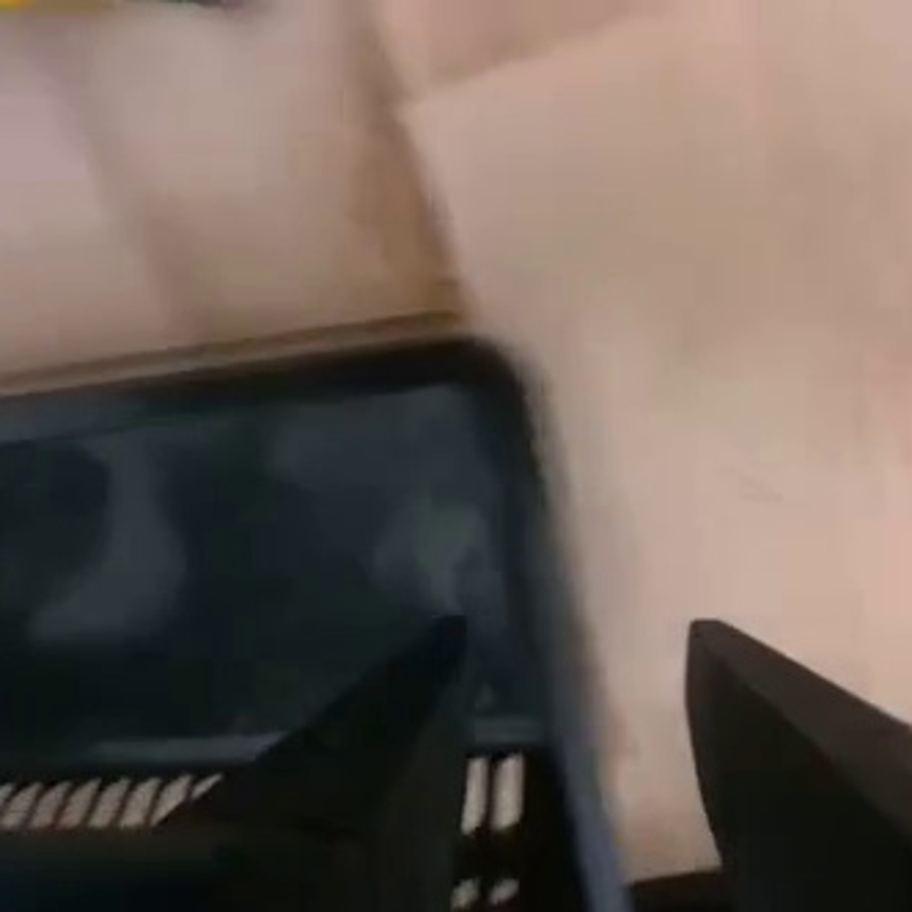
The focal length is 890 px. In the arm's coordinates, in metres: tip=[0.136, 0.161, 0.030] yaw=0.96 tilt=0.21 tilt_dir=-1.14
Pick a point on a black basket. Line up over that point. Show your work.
Black basket: at (9, 602)
Where the gripper would land: (603, 467)
Error right in the picture ~ -0.114 m
Error up in the picture ~ -0.033 m
Picture right, in the arm's axes = (cos(yaw), sin(yaw)) = (cos(0.96), sin(0.96)) = (0.574, 0.819)
Picture up, in the arm's axes = (-sin(yaw), cos(yaw)) = (-0.819, 0.574)
Move = error right * picture right + error up * picture up = -0.114 * (0.574, 0.819) + (-0.033) * (-0.819, 0.574) = (-0.038, -0.112) m
Target = tip + move = (0.136, 0.161) + (-0.038, -0.112) = (0.098, 0.049) m
Length of the move = sqrt((-0.038)**2 + (-0.112)**2) = 0.118 m
Lined up before moving (within 0.02 m)? 0.118 >= 0.02, so no
